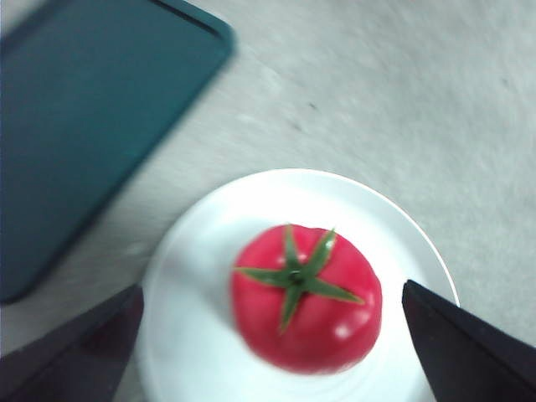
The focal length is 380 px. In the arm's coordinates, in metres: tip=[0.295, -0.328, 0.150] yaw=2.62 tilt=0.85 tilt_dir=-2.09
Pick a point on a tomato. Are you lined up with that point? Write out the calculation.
Tomato: pixel (305, 298)
Spot straight below the gripper: (277, 326)
Gap right in the picture ≈ 0.013 m
Gap up in the picture ≈ 0.012 m
Picture right, in the arm's axes = (cos(yaw), sin(yaw)) = (cos(2.62), sin(2.62)) = (-0.867, 0.498)
Picture up, in the arm's axes = (-sin(yaw), cos(yaw)) = (-0.498, -0.867)
Move = gap right × picture right + gap up × picture up = 0.013 × (-0.867, 0.498) + 0.012 × (-0.498, -0.867) = (-0.017, -0.004) m
Target = tip + move = (0.295, -0.328) + (-0.017, -0.004) = (0.278, -0.332) m
Length of the move = √((-0.017)² + (-0.004)²) = 0.017 m
Lined up (within 0.02 m)? 0.017 < 0.02, so yes
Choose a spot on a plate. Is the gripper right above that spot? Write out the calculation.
Plate: pixel (201, 244)
Spot straight below the gripper: (277, 326)
Gap right in the picture ≈ -0.050 m
Gap up in the picture ≈ 0.061 m
Picture right, in the arm's axes = (cos(yaw), sin(yaw)) = (cos(2.62), sin(2.62)) = (-0.867, 0.498)
Picture up, in the arm's axes = (-sin(yaw), cos(yaw)) = (-0.498, -0.867)
Move = gap right × picture right + gap up × picture up = -0.050 × (-0.867, 0.498) + 0.061 × (-0.498, -0.867) = (0.013, -0.078) m
Target = tip + move = (0.295, -0.328) + (0.013, -0.078) = (0.308, -0.406) m
Length of the move = √(0.013² + (-0.078)²) = 0.079 m
Lined up (within 0.02 m)? 0.079 ≥ 0.02, so no
